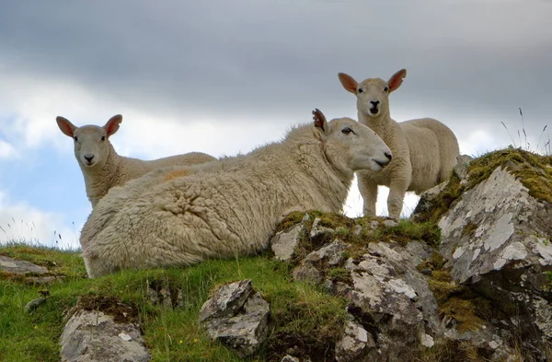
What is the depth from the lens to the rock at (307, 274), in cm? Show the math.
Edges: (292, 270), (323, 277)
Physical size parallel to the image plane ~ 35.7 cm
Size in pixels = sqrt((323 - 292)**2 + (277 - 270)**2) = 32 px
Focal length ~ 700 px
Distance from the camera = focal length * physical size / size in pixels = 700 * 35.7 / 32 = 780.9 cm
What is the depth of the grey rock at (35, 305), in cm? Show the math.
Edges: (24, 310), (45, 297)
Physical size parallel to the image plane ~ 28.2 cm
Size in pixels = sqrt((45 - 24)**2 + (310 - 297)**2) = 25 px
Distance from the camera = focal length * physical size / size in pixels = 700 * 28.2 / 25 = 789.6 cm
